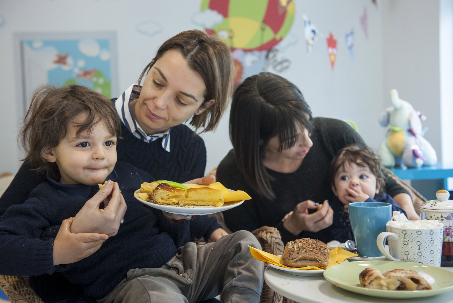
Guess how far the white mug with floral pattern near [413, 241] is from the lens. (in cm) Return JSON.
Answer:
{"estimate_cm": 103.0}
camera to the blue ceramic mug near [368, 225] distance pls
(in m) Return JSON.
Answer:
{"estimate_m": 1.120}
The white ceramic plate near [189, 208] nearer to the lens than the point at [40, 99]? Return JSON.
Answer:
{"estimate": true}
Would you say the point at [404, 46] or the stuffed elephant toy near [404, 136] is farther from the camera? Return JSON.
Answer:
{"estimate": "point at [404, 46]"}
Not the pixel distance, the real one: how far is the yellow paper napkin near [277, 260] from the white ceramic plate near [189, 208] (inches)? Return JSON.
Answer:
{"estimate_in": 7.3}
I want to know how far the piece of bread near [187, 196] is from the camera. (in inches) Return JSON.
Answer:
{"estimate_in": 46.8}
